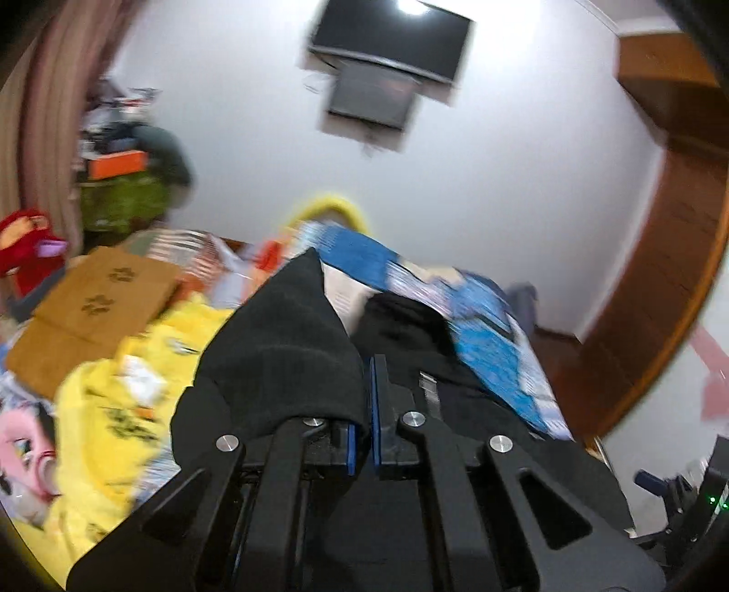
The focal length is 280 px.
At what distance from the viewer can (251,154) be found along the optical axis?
47.77 inches

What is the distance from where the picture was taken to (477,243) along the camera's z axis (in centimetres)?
146.8

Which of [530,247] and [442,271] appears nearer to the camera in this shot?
[442,271]

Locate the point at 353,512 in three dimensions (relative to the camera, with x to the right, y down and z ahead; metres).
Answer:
(-0.013, 0.243, 0.240)

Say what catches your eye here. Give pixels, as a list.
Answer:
- cardboard box [105, 291]
- black sleeve [283, 350]

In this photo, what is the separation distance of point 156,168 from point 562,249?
238.1 centimetres

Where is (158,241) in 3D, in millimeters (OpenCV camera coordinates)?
(-714, -181, 766)

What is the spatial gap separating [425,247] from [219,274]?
3.502ft

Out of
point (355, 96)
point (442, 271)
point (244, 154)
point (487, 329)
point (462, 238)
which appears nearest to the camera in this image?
point (487, 329)

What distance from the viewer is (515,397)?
0.527m

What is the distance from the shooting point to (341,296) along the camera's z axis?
581 millimetres

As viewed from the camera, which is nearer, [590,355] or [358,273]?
[358,273]

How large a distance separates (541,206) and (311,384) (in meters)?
1.691

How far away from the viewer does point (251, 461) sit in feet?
0.202

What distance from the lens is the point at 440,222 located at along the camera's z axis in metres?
1.413

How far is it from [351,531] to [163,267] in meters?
0.750

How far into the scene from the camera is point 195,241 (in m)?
0.808

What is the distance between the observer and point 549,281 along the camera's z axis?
1577 mm
